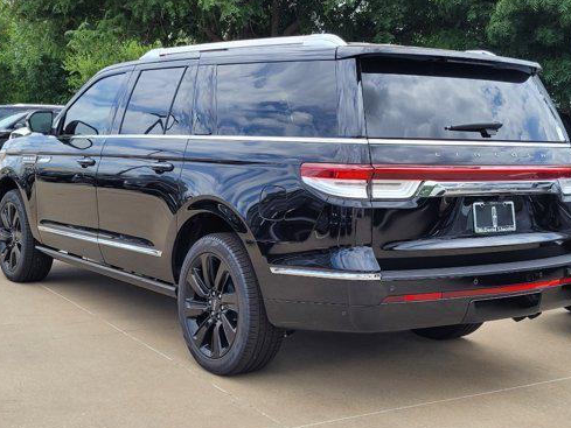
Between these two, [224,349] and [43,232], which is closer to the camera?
[224,349]

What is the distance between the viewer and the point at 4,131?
21.1 meters

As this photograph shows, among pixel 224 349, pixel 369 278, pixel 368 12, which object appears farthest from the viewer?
pixel 368 12

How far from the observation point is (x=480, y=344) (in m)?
5.77

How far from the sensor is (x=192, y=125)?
204 inches

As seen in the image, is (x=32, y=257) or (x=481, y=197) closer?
(x=481, y=197)

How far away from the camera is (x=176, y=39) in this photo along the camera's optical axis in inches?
802

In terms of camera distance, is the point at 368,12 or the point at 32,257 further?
the point at 368,12

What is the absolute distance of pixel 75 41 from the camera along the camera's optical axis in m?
18.2

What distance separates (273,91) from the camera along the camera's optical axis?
4729 mm

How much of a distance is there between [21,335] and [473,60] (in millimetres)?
3436

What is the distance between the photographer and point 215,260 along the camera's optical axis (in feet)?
16.0

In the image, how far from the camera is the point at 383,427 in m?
4.16

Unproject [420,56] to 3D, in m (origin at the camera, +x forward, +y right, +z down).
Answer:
(4.47, 0.72, -0.84)

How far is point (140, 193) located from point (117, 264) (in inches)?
26.9

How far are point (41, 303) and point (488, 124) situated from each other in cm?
385

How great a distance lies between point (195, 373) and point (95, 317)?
1.57 m

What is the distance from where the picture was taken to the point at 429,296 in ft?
13.7

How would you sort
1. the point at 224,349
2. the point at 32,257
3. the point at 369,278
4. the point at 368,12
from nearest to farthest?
the point at 369,278 < the point at 224,349 < the point at 32,257 < the point at 368,12

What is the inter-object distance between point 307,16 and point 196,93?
55.2 feet

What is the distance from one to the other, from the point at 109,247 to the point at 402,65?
8.36ft

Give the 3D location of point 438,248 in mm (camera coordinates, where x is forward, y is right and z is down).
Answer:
(4198, 763, 175)

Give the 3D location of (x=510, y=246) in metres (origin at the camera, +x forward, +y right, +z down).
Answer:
(4.46, 1.19, 0.17)
